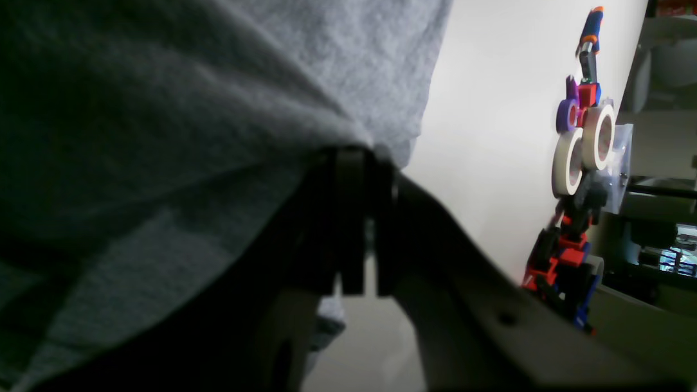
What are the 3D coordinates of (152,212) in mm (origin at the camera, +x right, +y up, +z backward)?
(-73, -6, -136)

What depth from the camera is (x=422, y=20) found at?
26.6cm

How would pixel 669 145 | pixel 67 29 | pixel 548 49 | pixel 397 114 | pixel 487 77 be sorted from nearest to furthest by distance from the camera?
pixel 67 29 → pixel 397 114 → pixel 487 77 → pixel 548 49 → pixel 669 145

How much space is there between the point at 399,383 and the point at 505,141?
291 millimetres

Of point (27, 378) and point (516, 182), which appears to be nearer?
point (27, 378)

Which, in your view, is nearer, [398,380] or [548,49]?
[398,380]

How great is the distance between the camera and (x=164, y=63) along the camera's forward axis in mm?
121

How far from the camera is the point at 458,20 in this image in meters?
0.303

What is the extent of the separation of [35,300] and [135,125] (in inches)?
2.69

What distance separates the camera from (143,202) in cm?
13.2

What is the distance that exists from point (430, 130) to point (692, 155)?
4.031 metres

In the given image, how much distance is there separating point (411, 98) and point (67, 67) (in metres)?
0.209

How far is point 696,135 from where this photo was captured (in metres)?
2.912

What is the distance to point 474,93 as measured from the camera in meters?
0.343

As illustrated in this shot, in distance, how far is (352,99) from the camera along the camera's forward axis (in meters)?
0.225

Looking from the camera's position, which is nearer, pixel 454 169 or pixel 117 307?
pixel 117 307

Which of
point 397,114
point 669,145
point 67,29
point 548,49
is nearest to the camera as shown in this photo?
point 67,29

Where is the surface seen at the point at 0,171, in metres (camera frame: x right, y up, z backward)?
(-0.106, 0.007, -0.111)

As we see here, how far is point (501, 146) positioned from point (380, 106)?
22.7cm

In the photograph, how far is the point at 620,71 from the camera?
885 mm

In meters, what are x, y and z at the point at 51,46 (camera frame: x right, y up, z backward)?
(-0.089, 0.045, -0.110)

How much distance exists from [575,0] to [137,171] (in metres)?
0.664

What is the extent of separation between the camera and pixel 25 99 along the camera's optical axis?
0.361 feet
